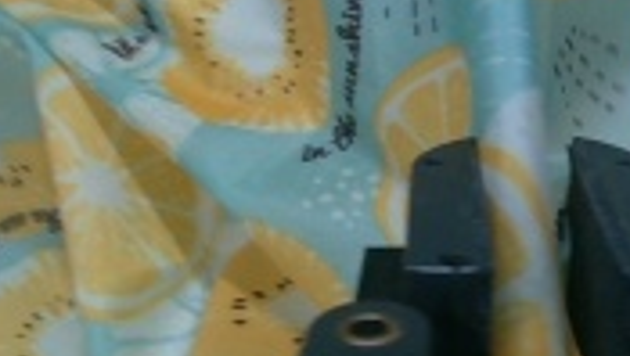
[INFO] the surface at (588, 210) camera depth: 84 mm
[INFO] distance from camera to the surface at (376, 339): 68 mm
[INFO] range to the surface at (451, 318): 76 mm
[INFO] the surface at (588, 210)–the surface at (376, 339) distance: 32 mm
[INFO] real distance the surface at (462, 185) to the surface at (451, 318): 20 mm
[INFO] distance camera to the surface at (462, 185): 90 mm
